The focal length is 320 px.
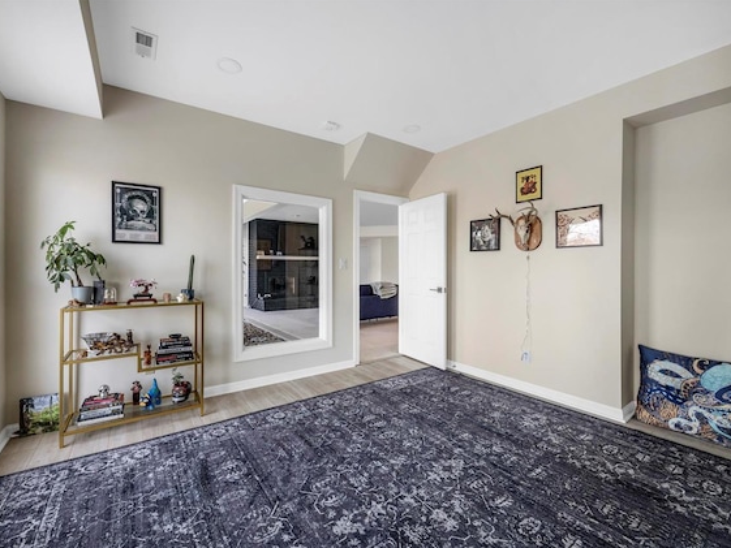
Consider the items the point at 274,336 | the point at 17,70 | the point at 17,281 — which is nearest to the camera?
the point at 17,70

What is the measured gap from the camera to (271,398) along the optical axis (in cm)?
300

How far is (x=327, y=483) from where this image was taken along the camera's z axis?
1.85 metres

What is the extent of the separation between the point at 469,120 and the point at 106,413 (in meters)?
4.07

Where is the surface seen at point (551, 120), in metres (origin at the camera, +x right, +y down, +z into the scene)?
(1.72, -1.44, 3.12)

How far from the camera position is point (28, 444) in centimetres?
210

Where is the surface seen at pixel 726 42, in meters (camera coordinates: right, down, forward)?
(2.35, -1.52, 2.25)

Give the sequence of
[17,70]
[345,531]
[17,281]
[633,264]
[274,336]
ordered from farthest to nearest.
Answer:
[274,336] > [633,264] > [17,281] > [17,70] > [345,531]

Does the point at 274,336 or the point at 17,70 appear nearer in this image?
the point at 17,70

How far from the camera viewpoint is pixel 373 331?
20.9 feet

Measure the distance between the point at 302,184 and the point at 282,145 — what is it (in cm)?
45

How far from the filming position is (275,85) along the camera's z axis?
2.55 m

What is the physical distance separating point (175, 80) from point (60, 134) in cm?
97

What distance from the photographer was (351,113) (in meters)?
3.09

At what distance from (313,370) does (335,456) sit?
5.31 feet

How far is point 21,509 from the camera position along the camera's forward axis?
5.01 feet

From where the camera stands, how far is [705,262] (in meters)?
2.61

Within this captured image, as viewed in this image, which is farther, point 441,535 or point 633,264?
point 633,264

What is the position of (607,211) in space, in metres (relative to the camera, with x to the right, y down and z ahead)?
(2.00, -0.52, 2.80)

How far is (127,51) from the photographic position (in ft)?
6.86

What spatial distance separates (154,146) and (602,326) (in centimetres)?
415

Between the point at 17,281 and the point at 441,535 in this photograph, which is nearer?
the point at 441,535

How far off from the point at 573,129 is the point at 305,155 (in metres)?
2.60
